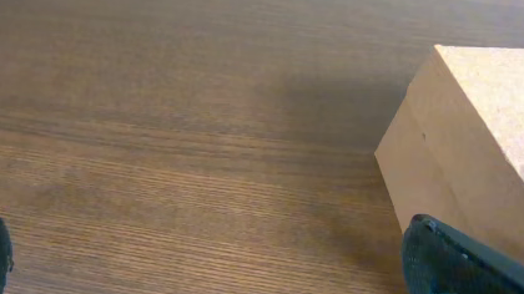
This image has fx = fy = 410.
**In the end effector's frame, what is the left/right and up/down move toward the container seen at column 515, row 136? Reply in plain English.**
Shift 0.134 m right and 0.022 m down.

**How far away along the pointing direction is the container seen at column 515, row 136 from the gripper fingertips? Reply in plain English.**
Something like 0.079 m.

